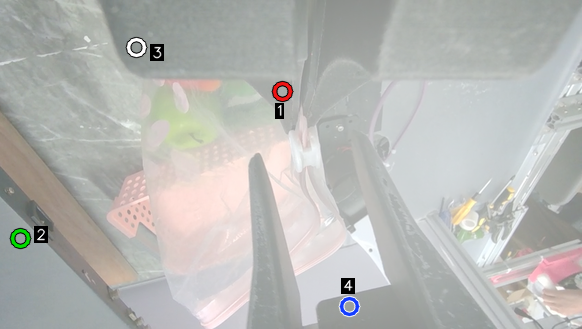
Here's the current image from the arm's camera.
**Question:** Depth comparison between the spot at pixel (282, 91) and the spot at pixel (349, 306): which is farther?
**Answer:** the spot at pixel (349, 306)

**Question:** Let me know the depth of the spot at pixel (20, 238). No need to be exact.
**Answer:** 227 millimeters

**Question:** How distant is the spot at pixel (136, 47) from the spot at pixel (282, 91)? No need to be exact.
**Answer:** 60 millimeters

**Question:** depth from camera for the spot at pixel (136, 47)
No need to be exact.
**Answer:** 31 millimeters

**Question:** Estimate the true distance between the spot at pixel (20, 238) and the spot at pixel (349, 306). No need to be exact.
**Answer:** 250 millimeters

